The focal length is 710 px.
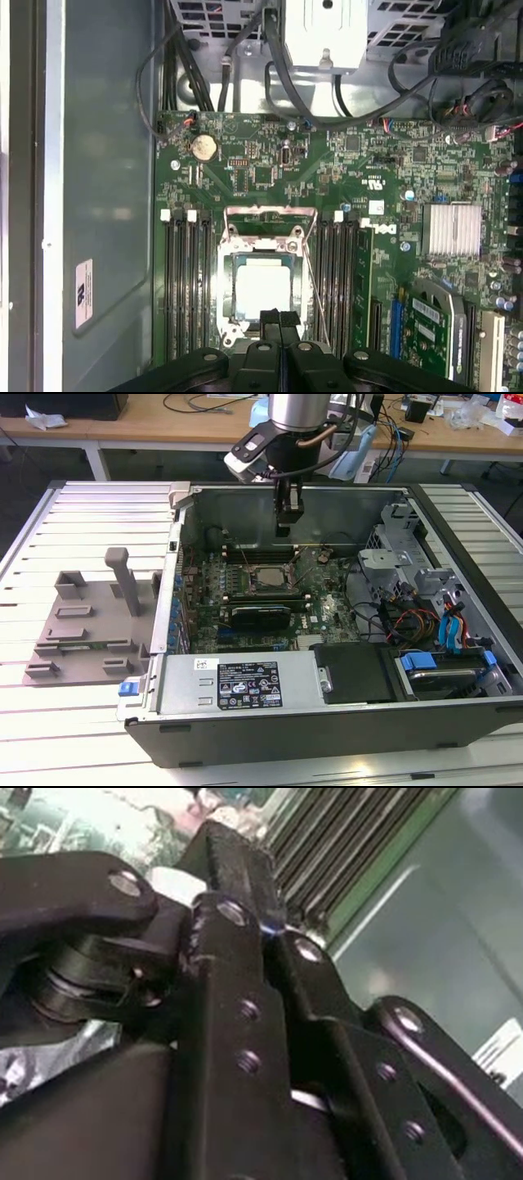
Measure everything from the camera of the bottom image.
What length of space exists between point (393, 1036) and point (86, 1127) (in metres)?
0.063

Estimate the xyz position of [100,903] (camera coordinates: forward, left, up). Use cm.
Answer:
(10.6, 2.4, 1.2)

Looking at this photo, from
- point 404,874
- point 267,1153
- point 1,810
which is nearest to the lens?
point 267,1153

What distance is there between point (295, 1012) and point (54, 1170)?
0.187 feet

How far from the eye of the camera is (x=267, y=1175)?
0.070 metres

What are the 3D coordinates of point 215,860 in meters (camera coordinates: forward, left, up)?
(0.146, 0.010, 0.026)

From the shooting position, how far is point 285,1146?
75 mm

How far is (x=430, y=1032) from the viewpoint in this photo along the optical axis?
0.126 meters

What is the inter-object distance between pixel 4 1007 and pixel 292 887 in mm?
190

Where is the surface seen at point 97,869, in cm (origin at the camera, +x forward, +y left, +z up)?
(11.0, 2.6, 1.8)

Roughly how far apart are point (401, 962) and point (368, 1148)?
0.573 ft

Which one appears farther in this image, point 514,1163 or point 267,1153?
point 514,1163

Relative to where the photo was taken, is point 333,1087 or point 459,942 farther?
point 459,942

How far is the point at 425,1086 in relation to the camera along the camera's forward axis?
11.6 cm

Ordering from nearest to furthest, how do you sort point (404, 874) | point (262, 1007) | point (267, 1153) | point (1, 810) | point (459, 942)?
point (267, 1153)
point (262, 1007)
point (459, 942)
point (1, 810)
point (404, 874)

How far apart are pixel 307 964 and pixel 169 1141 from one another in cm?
6.4

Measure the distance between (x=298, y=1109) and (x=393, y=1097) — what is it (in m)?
0.012

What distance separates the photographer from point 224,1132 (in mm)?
71

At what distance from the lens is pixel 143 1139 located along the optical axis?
7.4 cm

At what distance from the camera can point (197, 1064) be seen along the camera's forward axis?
0.079 metres

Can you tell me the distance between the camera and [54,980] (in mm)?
106

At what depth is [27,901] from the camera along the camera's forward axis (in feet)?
0.305

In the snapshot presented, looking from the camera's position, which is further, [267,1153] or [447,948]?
[447,948]
